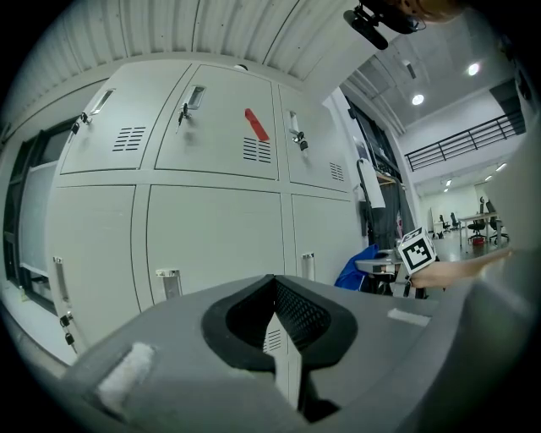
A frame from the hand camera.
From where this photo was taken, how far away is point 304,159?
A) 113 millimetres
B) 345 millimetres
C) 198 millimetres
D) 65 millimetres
B
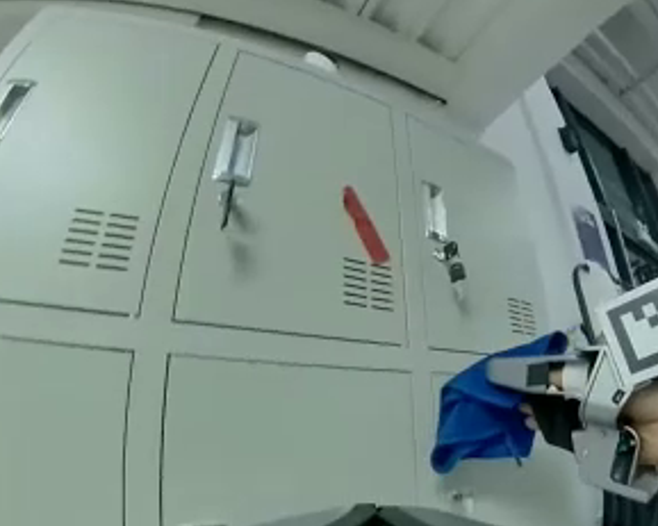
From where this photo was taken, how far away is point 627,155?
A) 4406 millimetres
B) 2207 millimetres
A
